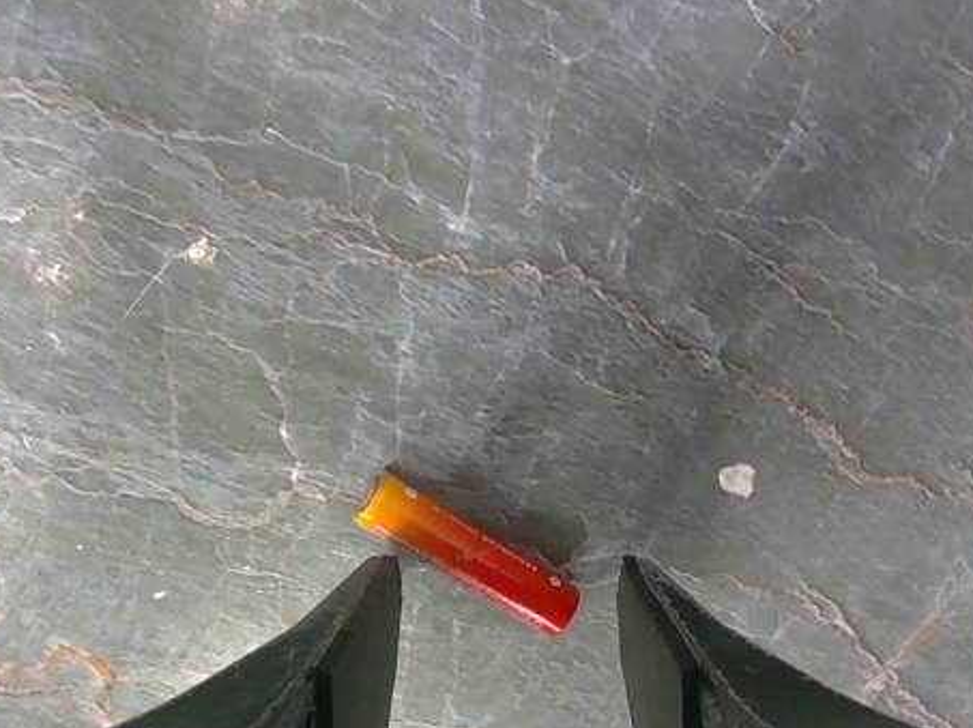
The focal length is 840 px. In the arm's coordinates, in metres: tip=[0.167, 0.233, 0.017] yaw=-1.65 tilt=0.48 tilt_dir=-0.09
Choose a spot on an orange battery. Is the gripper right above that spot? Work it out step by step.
Orange battery: pixel (400, 514)
Spot straight below the gripper: (505, 576)
Error right in the picture ≈ -0.018 m
Error up in the picture ≈ 0.013 m
Picture right, in the arm's axes = (cos(yaw), sin(yaw)) = (cos(-1.65), sin(-1.65)) = (-0.079, -0.997)
Picture up, in the arm's axes = (-sin(yaw), cos(yaw)) = (0.997, -0.079)
Move = error right × picture right + error up × picture up = -0.018 × (-0.079, -0.997) + 0.013 × (0.997, -0.079) = (0.014, 0.017) m
New position = tip + move = (0.167, 0.233) + (0.014, 0.017) = (0.181, 0.250) m
Distance to move = √(0.014² + 0.017²) = 0.022 m
Lined up (within 0.02 m)? 0.022 ≥ 0.02, so no
